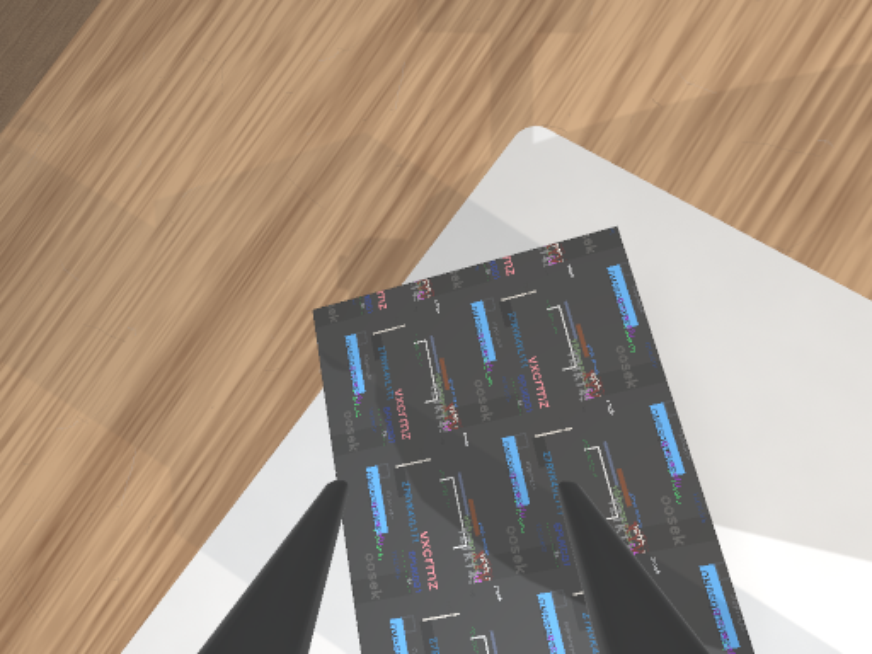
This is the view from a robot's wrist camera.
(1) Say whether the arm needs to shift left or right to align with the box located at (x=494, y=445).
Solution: Right.
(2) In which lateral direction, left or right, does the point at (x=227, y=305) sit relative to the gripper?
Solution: Left.
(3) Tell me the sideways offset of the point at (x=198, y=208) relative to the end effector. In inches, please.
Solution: 7.6 in to the left.
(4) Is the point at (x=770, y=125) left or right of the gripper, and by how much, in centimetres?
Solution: 19.6 cm to the right.
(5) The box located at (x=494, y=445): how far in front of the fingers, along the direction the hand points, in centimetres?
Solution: 9.5 cm.
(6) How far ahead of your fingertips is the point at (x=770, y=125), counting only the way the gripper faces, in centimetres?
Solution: 25.7 cm.
